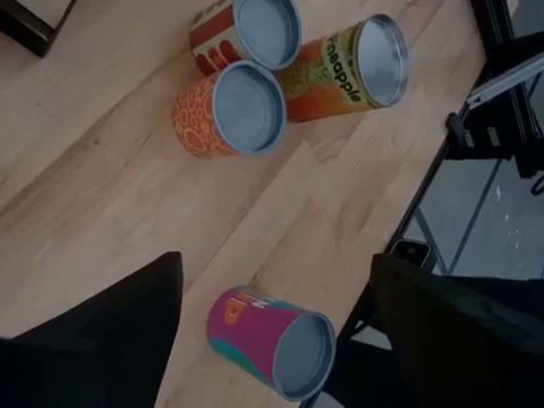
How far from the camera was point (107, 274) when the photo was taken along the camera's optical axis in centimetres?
24.8

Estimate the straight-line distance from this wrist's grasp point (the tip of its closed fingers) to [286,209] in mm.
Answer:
249

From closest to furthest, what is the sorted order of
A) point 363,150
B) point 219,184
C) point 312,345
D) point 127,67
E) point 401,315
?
point 401,315 < point 127,67 < point 312,345 < point 219,184 < point 363,150

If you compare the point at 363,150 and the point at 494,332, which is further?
the point at 363,150

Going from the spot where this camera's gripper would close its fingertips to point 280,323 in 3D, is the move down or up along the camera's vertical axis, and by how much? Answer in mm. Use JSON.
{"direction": "down", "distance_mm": 63}

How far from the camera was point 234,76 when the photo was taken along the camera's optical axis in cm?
24.7

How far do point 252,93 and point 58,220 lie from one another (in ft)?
0.509

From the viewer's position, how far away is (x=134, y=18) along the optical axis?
0.250 metres

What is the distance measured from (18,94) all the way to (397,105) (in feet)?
1.361

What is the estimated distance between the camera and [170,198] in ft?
0.909

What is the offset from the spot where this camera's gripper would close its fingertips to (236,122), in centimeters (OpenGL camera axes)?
(-2.8, 7.6, -14.2)

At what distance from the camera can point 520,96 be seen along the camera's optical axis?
2.321 feet

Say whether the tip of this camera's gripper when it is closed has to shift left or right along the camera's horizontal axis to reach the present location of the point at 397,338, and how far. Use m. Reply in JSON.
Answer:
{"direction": "right", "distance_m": 0.028}

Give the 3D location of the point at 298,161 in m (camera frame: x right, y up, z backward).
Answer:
(0.026, 0.042, -0.367)

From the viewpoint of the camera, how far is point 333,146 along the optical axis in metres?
0.399

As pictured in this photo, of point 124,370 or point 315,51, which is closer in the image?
point 124,370

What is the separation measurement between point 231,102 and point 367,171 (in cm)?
24.1

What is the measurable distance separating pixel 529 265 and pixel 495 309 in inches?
173.52

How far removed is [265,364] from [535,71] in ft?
2.046

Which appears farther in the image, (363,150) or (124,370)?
(363,150)

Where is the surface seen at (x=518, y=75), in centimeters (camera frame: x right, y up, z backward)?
(38.7, 20.2, -60.0)

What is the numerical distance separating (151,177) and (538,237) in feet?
14.788

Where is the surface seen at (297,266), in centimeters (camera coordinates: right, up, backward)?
(2.5, -6.4, -37.4)

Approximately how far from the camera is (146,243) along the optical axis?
266mm

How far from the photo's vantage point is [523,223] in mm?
3468

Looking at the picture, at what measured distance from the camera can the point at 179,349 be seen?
0.289m

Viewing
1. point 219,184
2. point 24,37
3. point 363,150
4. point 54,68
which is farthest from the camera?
point 363,150
